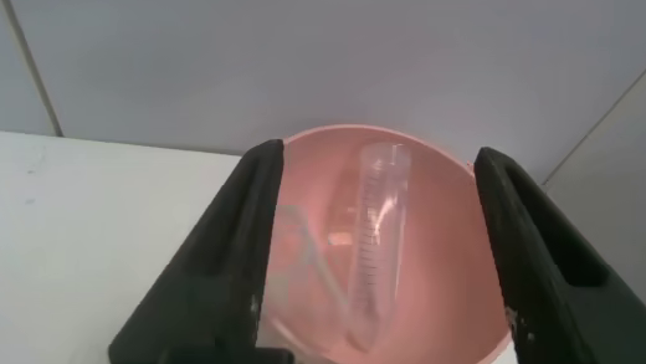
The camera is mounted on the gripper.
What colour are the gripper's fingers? black
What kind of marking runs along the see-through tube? a row of short lines or ridges
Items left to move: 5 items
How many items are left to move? 5 items
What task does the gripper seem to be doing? picking or placing clear items in a bowl
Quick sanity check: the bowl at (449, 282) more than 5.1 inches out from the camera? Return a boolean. True
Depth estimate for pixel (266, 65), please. About 9.9 inches.
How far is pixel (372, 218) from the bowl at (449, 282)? About 2.3 inches.
